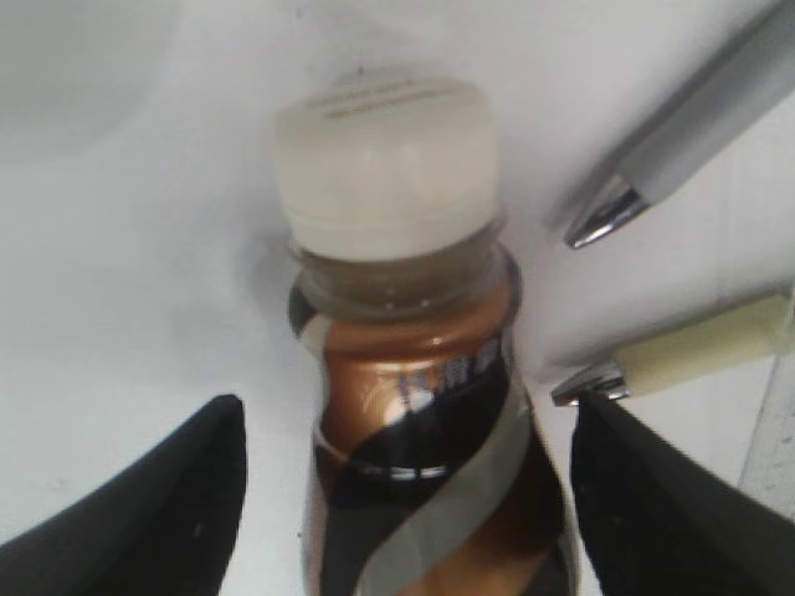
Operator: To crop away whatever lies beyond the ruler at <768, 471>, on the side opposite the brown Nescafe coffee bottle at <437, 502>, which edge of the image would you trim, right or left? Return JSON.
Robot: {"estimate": "right"}
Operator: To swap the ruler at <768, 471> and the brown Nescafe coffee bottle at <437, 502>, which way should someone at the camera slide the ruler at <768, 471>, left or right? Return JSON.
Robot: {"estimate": "left"}
